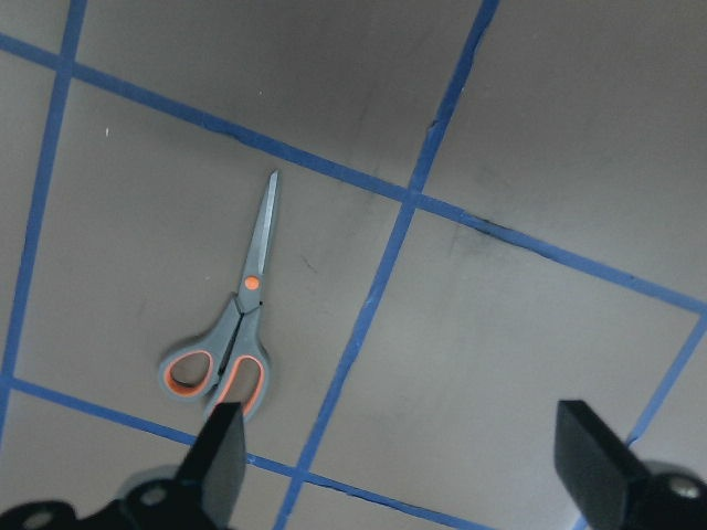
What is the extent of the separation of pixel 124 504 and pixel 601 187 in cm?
33.9

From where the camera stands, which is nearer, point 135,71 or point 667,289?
point 135,71

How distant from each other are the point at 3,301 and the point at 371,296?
271 mm

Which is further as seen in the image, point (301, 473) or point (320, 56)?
point (301, 473)

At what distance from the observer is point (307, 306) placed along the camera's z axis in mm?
373

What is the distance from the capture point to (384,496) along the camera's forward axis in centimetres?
41.2

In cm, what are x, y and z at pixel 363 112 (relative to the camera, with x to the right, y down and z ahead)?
(0.4, -9.9, 33.5)

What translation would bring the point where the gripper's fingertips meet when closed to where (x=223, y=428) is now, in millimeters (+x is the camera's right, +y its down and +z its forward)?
(-46, -16, -31)

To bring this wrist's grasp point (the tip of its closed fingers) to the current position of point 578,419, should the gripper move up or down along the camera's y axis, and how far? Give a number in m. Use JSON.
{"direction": "up", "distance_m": 0.018}

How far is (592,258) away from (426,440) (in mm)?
184

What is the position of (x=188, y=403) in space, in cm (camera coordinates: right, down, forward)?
(-13.1, 10.8, 39.4)

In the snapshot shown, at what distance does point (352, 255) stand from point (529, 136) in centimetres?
14.3

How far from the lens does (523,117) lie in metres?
0.34

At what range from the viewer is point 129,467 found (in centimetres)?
41.1

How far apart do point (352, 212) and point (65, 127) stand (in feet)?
0.66

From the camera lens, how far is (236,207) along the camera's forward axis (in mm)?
354

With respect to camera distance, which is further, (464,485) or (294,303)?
(464,485)

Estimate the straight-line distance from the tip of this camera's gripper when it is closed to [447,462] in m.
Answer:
0.27

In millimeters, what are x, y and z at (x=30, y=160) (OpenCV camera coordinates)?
(-224, -70, 348)

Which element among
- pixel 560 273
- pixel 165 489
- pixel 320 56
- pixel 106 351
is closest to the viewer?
pixel 165 489

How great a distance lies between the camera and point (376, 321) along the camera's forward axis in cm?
37.4

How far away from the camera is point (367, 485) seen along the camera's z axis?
1.345ft

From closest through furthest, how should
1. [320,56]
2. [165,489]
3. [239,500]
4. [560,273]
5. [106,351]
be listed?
[165,489], [320,56], [560,273], [106,351], [239,500]

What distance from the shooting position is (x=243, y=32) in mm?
324

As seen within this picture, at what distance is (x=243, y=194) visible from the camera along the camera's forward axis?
1.154ft

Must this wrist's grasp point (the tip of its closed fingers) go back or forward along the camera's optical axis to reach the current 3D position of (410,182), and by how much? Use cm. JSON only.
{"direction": "forward", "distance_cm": 18.6}

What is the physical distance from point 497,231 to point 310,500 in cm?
26.1
